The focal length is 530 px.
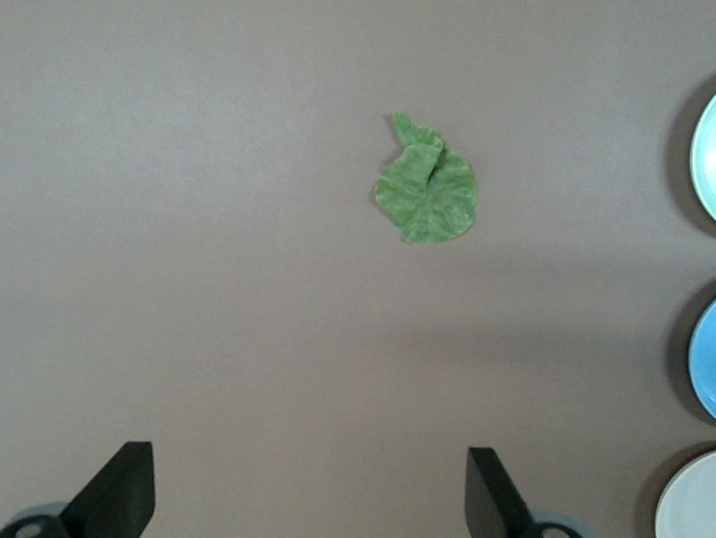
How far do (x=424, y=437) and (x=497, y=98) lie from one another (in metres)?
0.40

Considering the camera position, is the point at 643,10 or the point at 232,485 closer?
the point at 643,10

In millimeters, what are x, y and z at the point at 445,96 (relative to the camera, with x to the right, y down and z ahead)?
(95, -189, 586)

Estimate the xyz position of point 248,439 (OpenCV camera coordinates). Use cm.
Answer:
(-13.2, 20.7, 63.9)

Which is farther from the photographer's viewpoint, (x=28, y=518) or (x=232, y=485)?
(x=232, y=485)

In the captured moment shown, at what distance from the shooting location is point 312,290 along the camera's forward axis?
2.014 feet

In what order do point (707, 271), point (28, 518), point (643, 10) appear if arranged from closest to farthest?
point (28, 518) < point (643, 10) < point (707, 271)

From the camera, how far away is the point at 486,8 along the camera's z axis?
1.878ft

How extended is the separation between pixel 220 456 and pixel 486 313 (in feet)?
1.19

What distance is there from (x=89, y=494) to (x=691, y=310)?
67.3 cm

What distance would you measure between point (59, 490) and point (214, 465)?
0.20 meters

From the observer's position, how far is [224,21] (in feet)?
1.87

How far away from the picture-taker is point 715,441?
644 millimetres

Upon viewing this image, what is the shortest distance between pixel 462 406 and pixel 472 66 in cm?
38.8

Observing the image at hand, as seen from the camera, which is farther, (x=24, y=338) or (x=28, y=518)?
(x=24, y=338)

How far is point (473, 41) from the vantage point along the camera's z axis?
0.58 m

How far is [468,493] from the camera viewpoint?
14.6cm

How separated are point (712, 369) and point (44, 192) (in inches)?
31.38

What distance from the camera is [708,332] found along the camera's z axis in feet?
2.02

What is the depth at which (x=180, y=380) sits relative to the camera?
0.63 m

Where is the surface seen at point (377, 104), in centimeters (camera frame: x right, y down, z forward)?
(2.2, -18.0, 58.6)

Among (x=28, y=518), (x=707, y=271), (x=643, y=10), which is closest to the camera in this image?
(x=28, y=518)

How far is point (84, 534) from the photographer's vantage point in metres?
0.11
